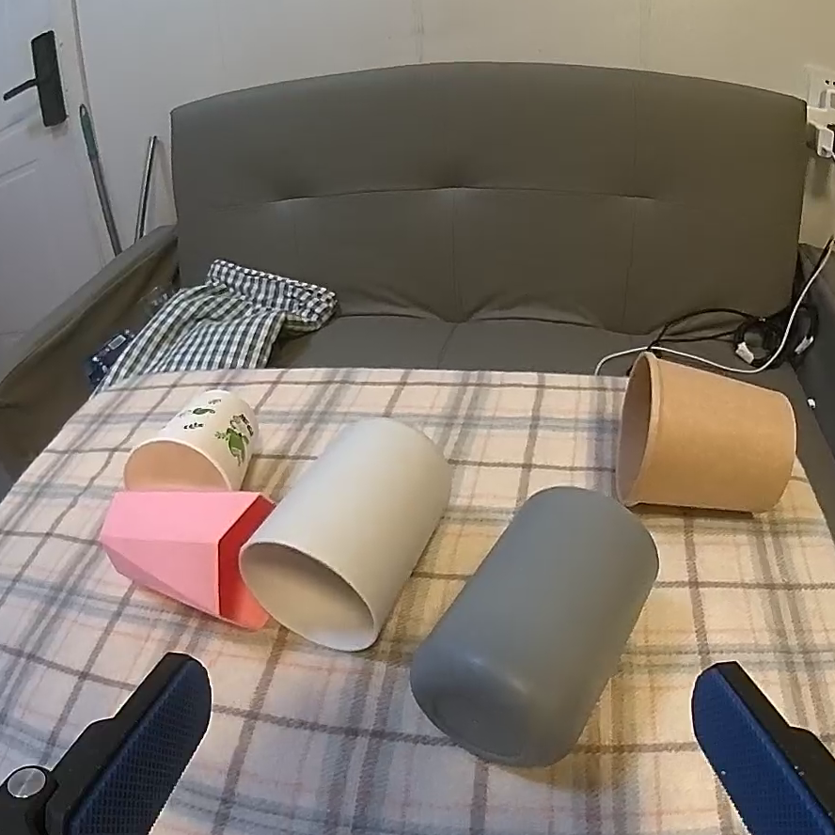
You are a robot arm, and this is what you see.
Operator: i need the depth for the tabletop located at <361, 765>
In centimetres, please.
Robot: 22.0 cm
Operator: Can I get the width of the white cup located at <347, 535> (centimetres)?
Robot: 6.7 cm
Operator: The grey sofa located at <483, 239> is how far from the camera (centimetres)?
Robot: 88.8 cm
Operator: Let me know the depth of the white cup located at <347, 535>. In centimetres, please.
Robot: 23.2 cm
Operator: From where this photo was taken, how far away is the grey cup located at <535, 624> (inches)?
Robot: 7.7 in
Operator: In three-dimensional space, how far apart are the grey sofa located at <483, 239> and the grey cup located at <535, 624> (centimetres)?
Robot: 83.3 cm
